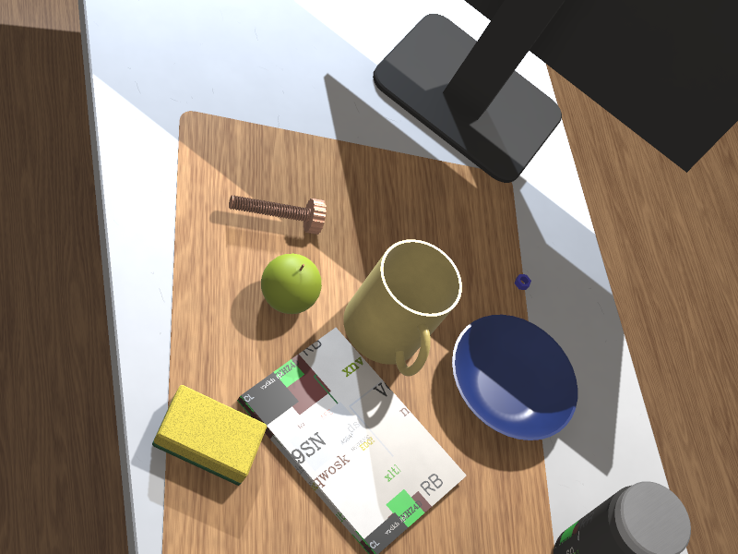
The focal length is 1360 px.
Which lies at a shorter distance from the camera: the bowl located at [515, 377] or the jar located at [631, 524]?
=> jar
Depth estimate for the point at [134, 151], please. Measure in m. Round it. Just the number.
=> 1.5
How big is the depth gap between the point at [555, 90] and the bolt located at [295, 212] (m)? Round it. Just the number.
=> 1.3
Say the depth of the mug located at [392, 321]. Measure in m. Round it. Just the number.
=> 1.4
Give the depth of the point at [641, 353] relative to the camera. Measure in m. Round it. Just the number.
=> 2.5
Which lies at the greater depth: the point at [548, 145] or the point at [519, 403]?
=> point at [548, 145]
